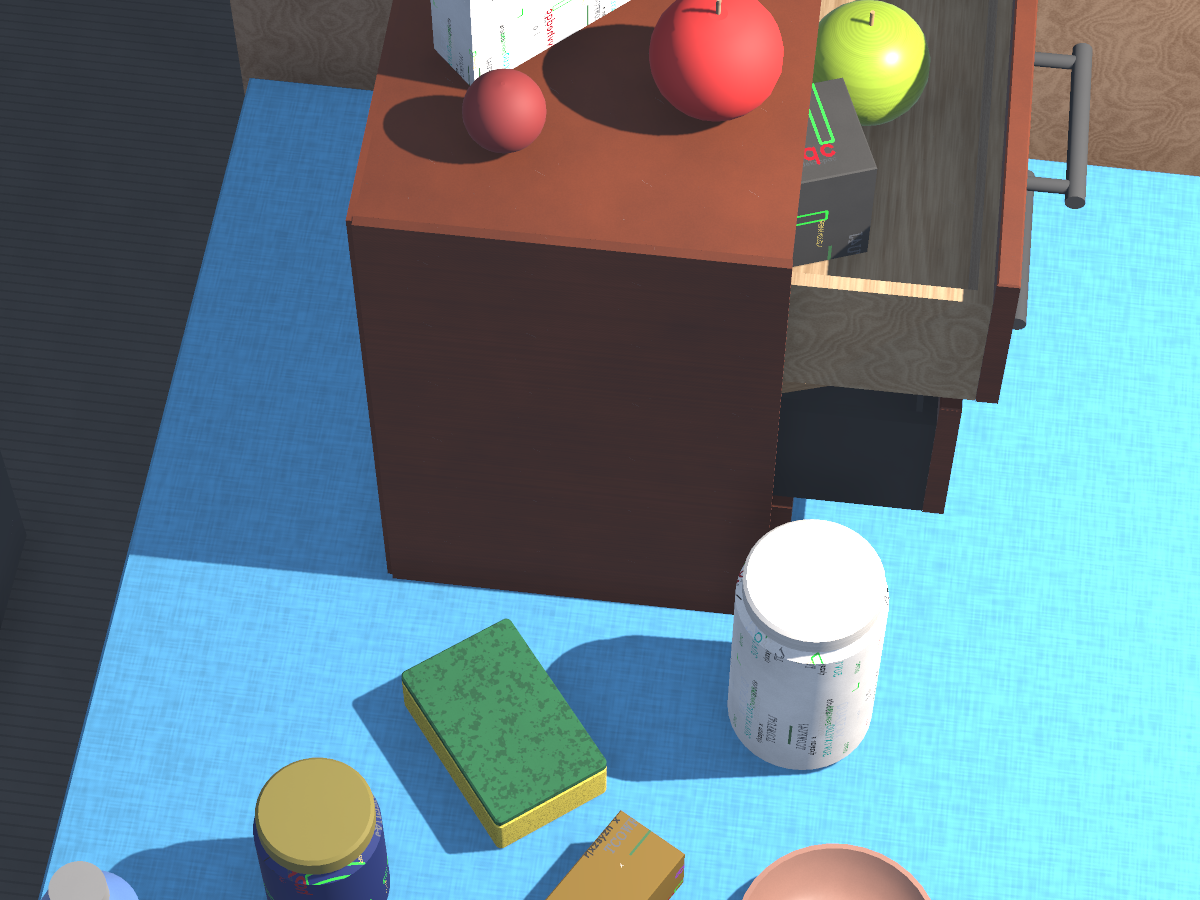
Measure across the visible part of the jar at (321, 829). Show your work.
Real size: about 7.0 cm
Endpoints: (253, 829), (382, 829)
Apparent size = 382 - 253 = 129 px
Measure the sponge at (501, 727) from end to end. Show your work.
Real size: about 11.7 cm
Endpoints: (450, 647), (559, 816)
Apparent size = sqrt((559 - 450)^2 + (816 - 647)^2) = 201 px
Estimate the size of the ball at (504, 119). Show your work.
Real size: about 4.1 cm
Endpoints: (504, 69), (504, 152)
Apparent size = 152 - 69 = 83 px
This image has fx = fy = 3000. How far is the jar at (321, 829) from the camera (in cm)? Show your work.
Distance from the camera = focal length * real size / apparent size = 3000 * 7.0 / 129 = 162.8 cm
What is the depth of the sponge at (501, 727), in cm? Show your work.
Distance from the camera = focal length * real size / apparent size = 3000 * 11.7 / 201 = 174.6 cm
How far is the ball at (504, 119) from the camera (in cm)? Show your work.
Distance from the camera = focal length * real size / apparent size = 3000 * 4.1 / 83 = 148.2 cm
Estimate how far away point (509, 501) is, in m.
1.710
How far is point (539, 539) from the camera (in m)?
1.741
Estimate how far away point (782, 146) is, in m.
1.535
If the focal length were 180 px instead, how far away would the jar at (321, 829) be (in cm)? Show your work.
Distance from the camera = focal length * real size / apparent size = 180 * 7.0 / 129 = 9.8 cm
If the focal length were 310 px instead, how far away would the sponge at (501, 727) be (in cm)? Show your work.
Distance from the camera = focal length * real size / apparent size = 310 * 11.7 / 201 = 18.0 cm
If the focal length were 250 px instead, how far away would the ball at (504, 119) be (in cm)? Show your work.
Distance from the camera = focal length * real size / apparent size = 250 * 4.1 / 83 = 12.3 cm
